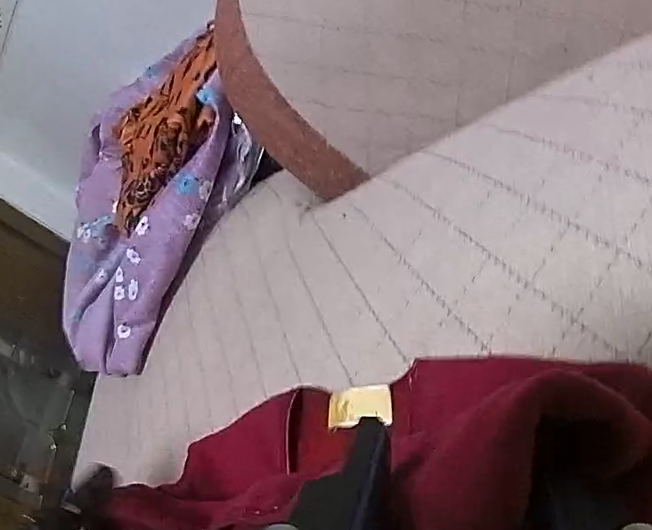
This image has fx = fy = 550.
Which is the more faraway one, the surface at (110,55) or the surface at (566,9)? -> The surface at (110,55).
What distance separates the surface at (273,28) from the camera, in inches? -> Approximately 15.6 inches.
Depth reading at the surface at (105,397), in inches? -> Approximately 27.9 inches.
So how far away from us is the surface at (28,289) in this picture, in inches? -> Approximately 42.9 inches.
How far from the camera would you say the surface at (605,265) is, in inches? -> Approximately 7.8 inches.
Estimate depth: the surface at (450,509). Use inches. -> Approximately 3.4 inches.
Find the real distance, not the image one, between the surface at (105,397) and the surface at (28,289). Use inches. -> Approximately 21.1 inches.
